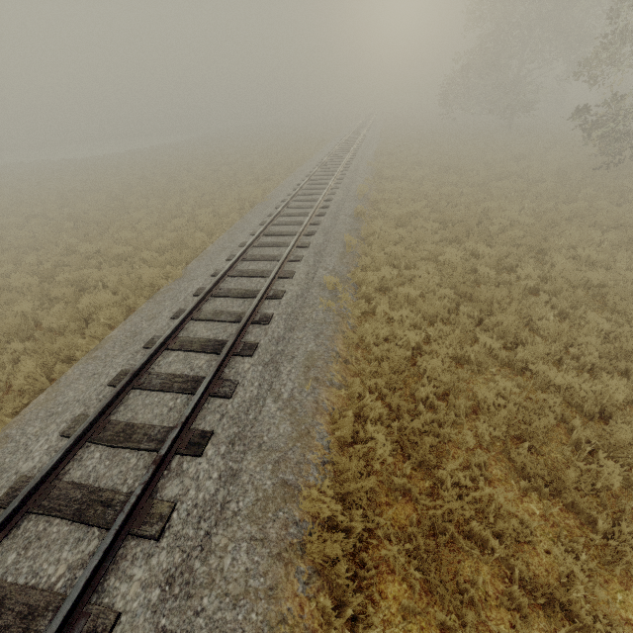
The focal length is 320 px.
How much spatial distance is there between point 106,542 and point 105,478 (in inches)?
43.5

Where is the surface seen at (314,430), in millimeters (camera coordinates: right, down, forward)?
(-40, 1861, 5156)

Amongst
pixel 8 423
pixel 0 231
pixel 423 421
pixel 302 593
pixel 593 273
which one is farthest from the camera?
pixel 0 231

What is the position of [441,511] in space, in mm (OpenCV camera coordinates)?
(1576, 2460, 3986)

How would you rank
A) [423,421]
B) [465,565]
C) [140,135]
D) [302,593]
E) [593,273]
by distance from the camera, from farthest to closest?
[140,135] → [593,273] → [423,421] → [465,565] → [302,593]

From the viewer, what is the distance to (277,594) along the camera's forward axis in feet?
11.5

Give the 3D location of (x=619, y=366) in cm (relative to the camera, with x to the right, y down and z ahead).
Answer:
(561, 92, 586)

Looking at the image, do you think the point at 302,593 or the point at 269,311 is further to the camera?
the point at 269,311

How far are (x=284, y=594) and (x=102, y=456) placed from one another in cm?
330

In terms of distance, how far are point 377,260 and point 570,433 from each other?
620 cm

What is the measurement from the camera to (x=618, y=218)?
37.6 ft

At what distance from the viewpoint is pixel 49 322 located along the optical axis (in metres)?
8.91

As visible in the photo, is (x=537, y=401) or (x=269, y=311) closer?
(x=537, y=401)

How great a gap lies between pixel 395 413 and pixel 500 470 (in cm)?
176

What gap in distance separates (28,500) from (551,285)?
1123cm

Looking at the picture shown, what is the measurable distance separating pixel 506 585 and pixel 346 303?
585 centimetres

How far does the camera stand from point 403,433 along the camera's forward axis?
544 centimetres

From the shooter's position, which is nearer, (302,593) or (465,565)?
(302,593)

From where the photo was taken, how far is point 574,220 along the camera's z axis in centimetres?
1205

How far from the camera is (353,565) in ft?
12.4

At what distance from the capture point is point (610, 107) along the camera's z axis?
16.0 metres

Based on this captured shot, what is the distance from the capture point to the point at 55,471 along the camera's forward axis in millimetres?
4562

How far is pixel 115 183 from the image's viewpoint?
80.8 ft
